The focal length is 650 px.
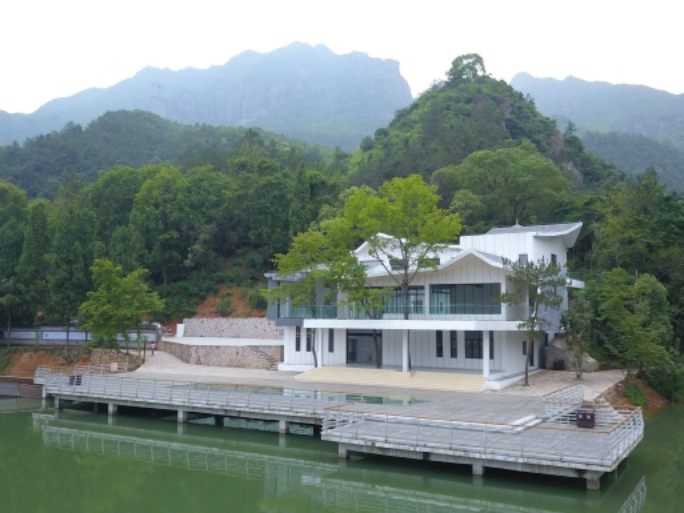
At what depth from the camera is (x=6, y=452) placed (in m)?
20.7

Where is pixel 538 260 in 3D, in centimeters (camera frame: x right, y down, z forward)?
(901, 18, 3005)

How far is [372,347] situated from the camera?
3102cm

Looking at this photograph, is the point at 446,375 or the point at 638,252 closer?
the point at 446,375

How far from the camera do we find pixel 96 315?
102 ft

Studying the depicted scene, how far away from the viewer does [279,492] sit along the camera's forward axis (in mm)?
15660

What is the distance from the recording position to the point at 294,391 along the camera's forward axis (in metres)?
21.2

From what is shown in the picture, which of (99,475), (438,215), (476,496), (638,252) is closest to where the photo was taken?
(476,496)

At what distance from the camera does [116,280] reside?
3222cm

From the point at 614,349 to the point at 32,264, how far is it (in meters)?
32.1

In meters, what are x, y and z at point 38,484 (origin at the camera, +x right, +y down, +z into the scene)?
(-8.17, 6.13, 17.07)

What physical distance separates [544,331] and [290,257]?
39.0ft

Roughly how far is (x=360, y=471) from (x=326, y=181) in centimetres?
3570

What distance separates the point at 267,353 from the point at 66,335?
1280cm

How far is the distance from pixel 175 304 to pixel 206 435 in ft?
76.5

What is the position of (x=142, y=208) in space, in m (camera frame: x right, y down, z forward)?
(-14.89, -3.57, 47.55)

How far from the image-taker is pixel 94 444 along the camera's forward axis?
21.3 m

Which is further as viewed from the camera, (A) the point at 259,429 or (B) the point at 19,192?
(B) the point at 19,192

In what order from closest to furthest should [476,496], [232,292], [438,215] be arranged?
1. [476,496]
2. [438,215]
3. [232,292]

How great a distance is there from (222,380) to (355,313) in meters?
6.90

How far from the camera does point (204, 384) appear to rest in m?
24.1

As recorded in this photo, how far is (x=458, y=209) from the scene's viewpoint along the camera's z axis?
4209 centimetres

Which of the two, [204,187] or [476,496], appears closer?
[476,496]
